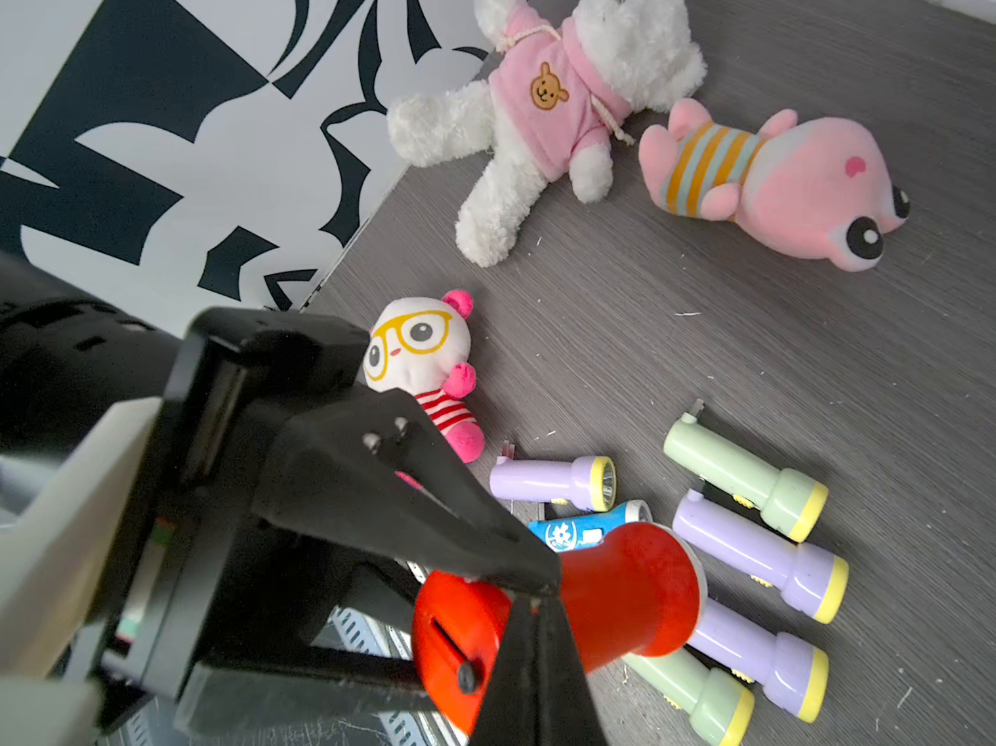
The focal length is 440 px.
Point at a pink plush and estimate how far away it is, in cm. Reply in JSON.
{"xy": [796, 182], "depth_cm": 32.2}
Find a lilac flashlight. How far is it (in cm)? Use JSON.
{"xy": [804, 570], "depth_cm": 31.5}
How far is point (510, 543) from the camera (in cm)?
11.9
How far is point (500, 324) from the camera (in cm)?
50.6
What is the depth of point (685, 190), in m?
0.383
